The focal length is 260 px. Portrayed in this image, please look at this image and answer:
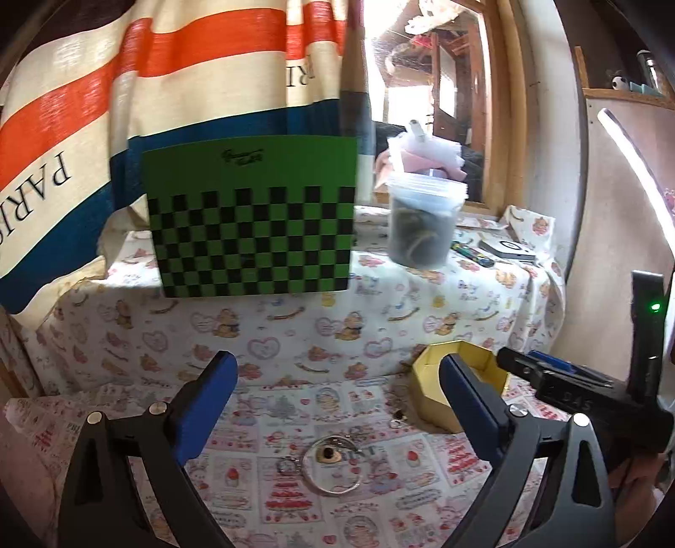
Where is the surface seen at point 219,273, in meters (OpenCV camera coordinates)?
(-0.098, -0.007, 0.202)

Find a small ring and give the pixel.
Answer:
(286,465)

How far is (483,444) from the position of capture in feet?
0.20

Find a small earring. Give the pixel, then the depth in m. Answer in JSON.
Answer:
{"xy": [399, 417], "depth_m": 0.258}

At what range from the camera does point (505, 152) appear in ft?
1.25

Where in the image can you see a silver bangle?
[334, 465]

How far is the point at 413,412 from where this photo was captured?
0.874 feet

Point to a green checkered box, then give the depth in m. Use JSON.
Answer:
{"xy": [254, 220], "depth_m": 0.188}

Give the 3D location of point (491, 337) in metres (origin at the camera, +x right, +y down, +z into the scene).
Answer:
(0.238, 0.085, 0.339)

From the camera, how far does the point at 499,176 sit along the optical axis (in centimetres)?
40.4

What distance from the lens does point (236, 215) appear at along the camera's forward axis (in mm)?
183

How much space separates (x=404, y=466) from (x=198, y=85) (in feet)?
1.51

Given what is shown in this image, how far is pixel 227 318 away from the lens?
0.803ft

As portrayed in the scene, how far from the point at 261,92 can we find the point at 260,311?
247 mm

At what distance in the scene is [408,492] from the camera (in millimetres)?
171

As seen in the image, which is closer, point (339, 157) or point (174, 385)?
point (339, 157)

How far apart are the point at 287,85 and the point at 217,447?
419mm

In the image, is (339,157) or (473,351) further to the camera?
(473,351)

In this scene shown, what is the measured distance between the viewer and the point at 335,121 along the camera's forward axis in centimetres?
23.5

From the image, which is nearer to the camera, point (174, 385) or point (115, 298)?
point (115, 298)

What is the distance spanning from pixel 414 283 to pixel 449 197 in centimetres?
10.2
